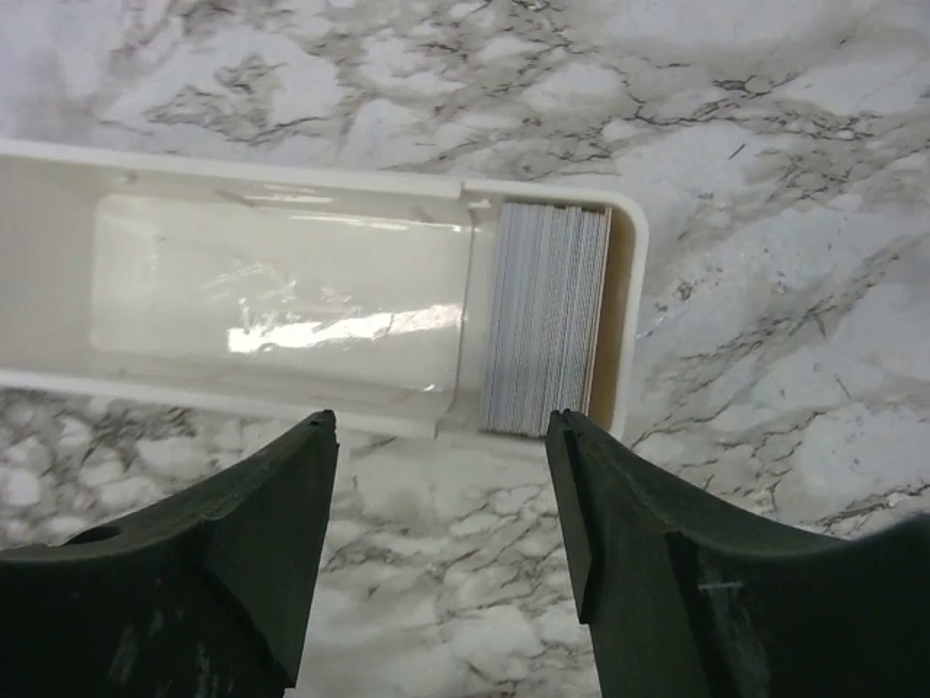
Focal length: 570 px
The forward offset of the white tray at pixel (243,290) from the gripper's fingertips along the gripper's pointing direction is 122 millimetres.
The off-center distance of the white tray from the gripper centerline is 104 millimetres to the left.
